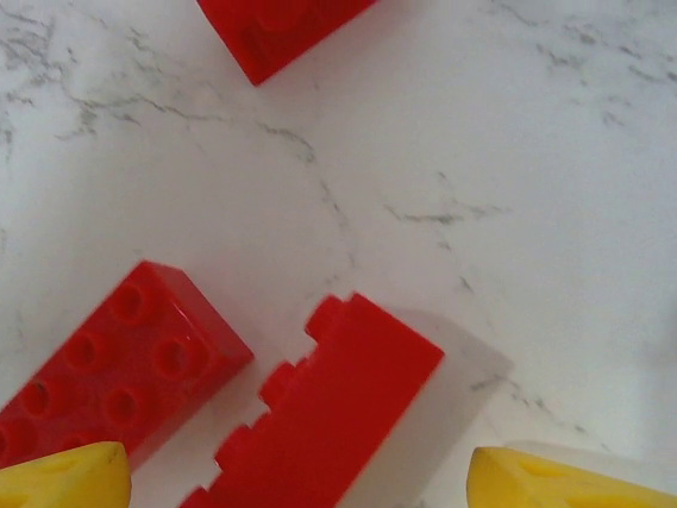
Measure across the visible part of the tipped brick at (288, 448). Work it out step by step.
Physical size ~ 2.0 cm
Edge pixels: (253, 424), (347, 489)
Size in the image = sqrt((347 - 253)**2 + (489 - 424)**2) = 114 px
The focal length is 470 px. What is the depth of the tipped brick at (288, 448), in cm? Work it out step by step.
Distance = focal length * physical size / size in the image = 470 * 2.0 / 114 = 8.2 cm
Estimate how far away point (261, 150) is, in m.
0.123
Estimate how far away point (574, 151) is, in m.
0.104
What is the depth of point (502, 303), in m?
0.105
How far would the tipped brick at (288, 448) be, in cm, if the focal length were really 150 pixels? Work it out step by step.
Distance = focal length * physical size / size in the image = 150 * 2.0 / 114 = 2.6 cm
